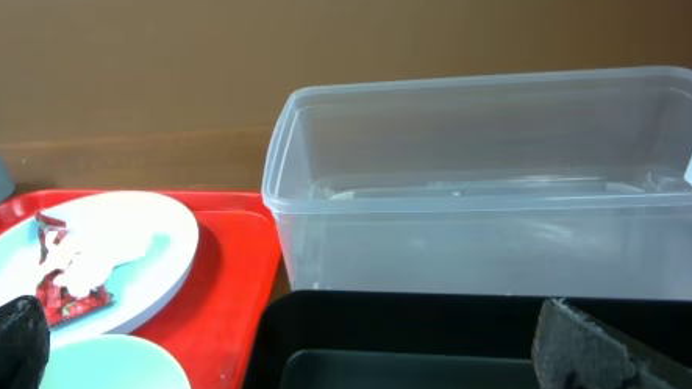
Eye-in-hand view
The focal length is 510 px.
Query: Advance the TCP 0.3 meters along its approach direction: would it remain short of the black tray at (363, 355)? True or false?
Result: false
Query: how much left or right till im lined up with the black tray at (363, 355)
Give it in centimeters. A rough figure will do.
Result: right 4 centimeters
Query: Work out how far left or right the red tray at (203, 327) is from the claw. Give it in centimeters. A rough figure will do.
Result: left 6 centimeters
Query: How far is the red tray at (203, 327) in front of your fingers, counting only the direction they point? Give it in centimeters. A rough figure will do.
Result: around 19 centimeters
